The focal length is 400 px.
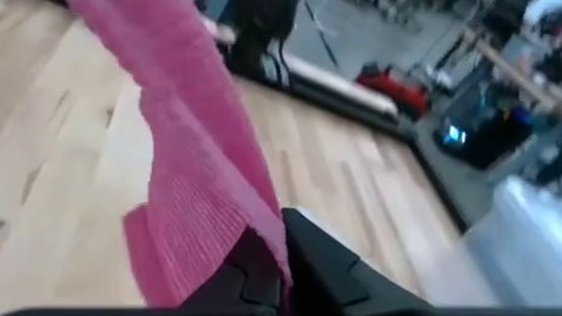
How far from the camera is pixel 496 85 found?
3.487 meters

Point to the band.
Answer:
[156,56]

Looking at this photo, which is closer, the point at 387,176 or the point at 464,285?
the point at 464,285

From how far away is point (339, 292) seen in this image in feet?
0.210

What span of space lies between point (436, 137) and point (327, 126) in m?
3.052

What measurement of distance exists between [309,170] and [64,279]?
0.352 m

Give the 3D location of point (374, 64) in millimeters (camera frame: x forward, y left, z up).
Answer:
(2850, -636, 650)

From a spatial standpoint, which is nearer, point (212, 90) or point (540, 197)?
point (212, 90)

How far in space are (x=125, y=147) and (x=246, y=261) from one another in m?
0.367

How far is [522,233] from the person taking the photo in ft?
1.260

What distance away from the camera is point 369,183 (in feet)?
2.022

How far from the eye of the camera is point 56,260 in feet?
0.916

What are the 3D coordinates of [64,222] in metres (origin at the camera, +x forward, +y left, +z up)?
(0.304, 0.176, -0.052)

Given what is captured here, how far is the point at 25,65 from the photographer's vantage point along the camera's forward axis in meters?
0.415

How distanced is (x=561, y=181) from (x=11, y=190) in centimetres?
440.0

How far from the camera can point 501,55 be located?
3358mm

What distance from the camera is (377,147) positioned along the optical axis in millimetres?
728

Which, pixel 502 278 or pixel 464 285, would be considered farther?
pixel 464 285
